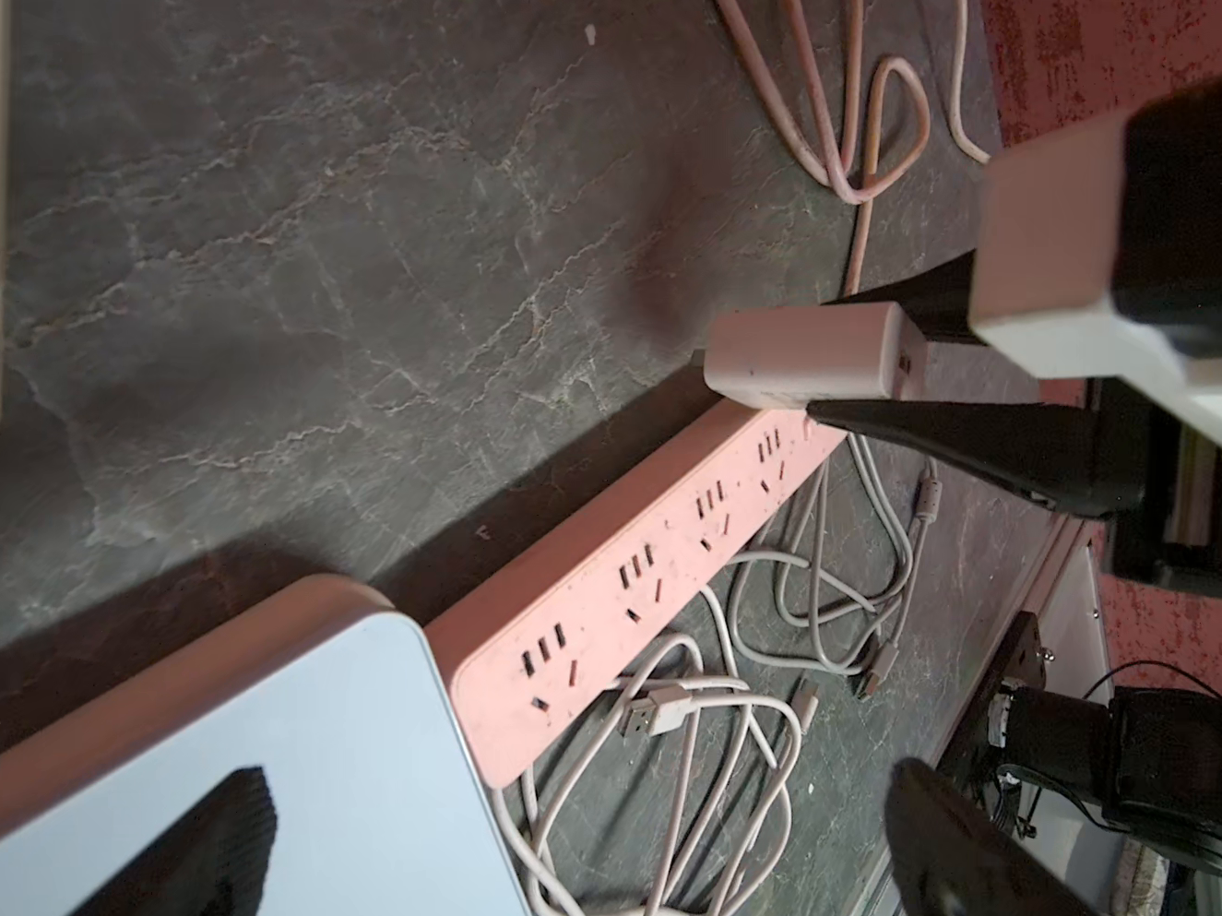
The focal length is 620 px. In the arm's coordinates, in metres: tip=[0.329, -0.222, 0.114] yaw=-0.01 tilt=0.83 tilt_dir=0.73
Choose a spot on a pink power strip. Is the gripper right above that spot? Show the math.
Pink power strip: at (550, 628)
Going straight down, the gripper lands at: (393, 677)
Offset right in the picture ≈ 0.052 m
Offset up in the picture ≈ 0.003 m
Picture right, in the arm's axes = (cos(yaw), sin(yaw)) = (cos(-0.01), sin(-0.01)) = (1.000, -0.010)
Picture up, in the arm's axes = (-sin(yaw), cos(yaw)) = (0.010, 1.000)
Move = offset right · picture right + offset up · picture up = 0.052 · (1.000, -0.010) + 0.003 · (0.010, 1.000) = (0.052, 0.002) m
Target = tip + move = (0.329, -0.222) + (0.052, 0.002) = (0.381, -0.220) m
Distance to move = √(0.052² + 0.002²) = 0.052 m
Lined up (within 0.02 m)? 0.052 ≥ 0.02, so no
